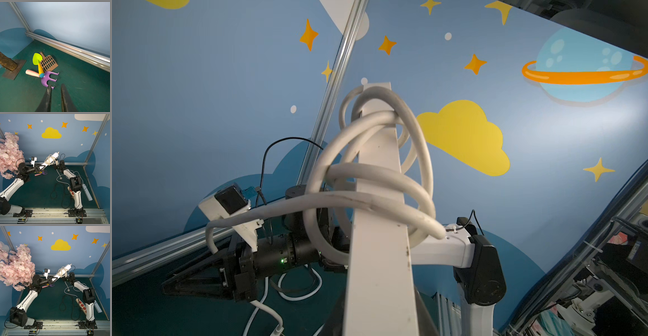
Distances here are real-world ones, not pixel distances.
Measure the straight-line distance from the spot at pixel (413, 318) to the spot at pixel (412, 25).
About 76.3 cm

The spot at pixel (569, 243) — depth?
About 63.5 cm

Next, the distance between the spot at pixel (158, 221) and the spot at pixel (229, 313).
About 23.2 cm

